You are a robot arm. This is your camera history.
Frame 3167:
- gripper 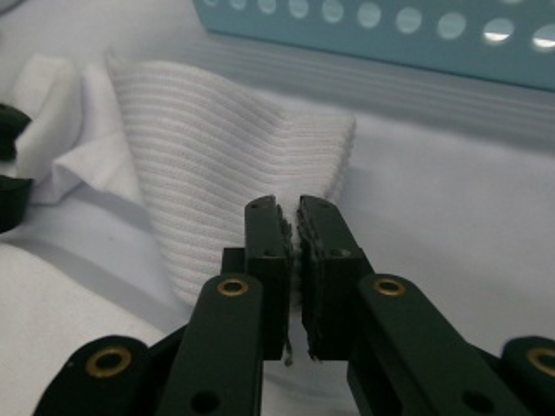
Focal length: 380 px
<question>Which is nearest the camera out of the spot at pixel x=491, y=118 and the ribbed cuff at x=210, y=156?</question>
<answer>The ribbed cuff at x=210, y=156.</answer>
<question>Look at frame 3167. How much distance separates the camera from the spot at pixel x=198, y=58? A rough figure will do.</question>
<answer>183mm.</answer>
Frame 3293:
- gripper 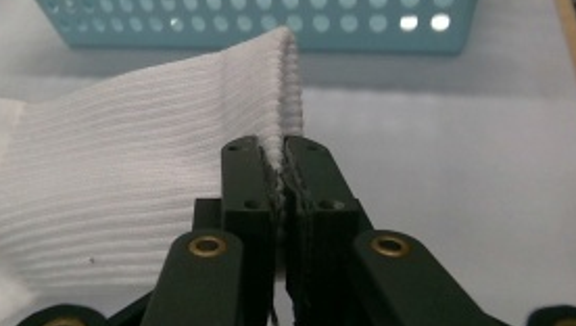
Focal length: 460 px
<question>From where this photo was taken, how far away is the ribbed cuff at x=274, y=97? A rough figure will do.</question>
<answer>138mm.</answer>
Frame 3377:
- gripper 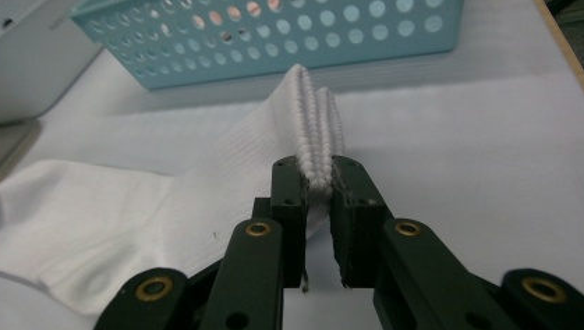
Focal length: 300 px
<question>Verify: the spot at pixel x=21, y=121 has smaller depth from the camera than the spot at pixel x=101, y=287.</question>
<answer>No.</answer>
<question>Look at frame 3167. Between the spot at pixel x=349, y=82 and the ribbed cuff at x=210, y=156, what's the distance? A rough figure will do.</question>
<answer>88mm.</answer>
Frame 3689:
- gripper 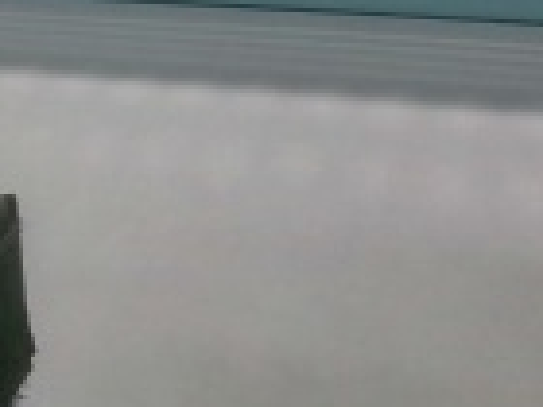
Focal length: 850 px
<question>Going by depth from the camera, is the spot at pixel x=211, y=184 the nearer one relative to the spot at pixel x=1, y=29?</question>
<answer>Yes.</answer>
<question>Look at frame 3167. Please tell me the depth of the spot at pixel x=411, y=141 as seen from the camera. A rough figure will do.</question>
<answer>141mm.</answer>
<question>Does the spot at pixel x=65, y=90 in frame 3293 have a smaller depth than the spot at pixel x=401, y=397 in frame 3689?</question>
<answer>No.</answer>
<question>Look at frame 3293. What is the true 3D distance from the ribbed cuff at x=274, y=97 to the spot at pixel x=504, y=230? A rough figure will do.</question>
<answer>111mm.</answer>
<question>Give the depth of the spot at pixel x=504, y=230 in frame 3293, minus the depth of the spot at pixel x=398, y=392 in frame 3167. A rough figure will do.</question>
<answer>133mm.</answer>
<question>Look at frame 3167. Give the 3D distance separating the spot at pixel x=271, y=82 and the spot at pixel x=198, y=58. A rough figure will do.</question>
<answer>43mm.</answer>
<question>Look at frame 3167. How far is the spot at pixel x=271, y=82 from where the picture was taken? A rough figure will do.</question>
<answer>167mm.</answer>
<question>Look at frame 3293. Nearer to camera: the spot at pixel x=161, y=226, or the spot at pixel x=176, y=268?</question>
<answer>The spot at pixel x=176, y=268.</answer>
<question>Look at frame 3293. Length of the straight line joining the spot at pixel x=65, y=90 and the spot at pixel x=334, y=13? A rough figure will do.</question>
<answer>180mm.</answer>
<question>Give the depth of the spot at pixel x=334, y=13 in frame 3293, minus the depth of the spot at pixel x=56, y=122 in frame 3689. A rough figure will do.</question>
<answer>49mm.</answer>
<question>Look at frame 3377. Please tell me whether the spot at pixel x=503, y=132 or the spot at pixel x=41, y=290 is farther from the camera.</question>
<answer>The spot at pixel x=41, y=290.</answer>
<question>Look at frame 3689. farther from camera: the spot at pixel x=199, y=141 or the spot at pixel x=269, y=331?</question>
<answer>The spot at pixel x=199, y=141.</answer>
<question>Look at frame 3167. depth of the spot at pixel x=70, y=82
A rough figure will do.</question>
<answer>158mm.</answer>
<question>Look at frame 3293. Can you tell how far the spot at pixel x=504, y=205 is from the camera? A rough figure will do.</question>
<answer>194mm.</answer>
